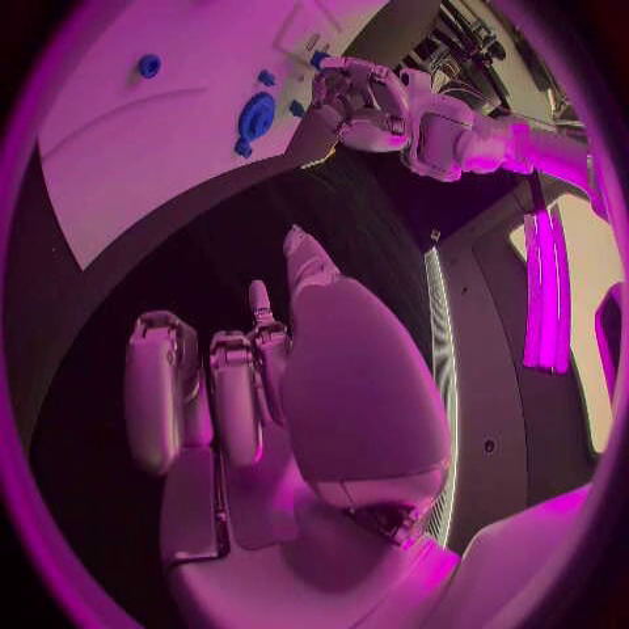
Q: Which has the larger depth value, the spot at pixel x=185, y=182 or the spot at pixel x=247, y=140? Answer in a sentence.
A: The spot at pixel x=247, y=140 is further away.
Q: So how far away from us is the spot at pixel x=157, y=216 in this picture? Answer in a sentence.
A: That's 16.5 centimetres.
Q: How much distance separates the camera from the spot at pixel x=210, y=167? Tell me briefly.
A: Looks like 18.7 centimetres.
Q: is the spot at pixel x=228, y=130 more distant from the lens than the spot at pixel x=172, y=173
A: yes
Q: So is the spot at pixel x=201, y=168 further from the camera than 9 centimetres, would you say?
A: yes
